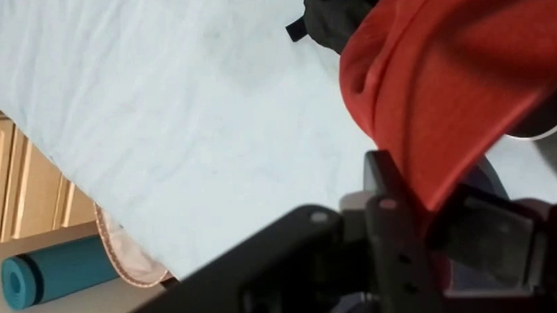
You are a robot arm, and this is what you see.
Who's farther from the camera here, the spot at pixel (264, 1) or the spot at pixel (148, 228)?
The spot at pixel (148, 228).
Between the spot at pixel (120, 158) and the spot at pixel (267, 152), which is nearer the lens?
The spot at pixel (267, 152).
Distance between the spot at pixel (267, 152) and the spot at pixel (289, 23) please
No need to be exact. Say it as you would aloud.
Fifteen centimetres.
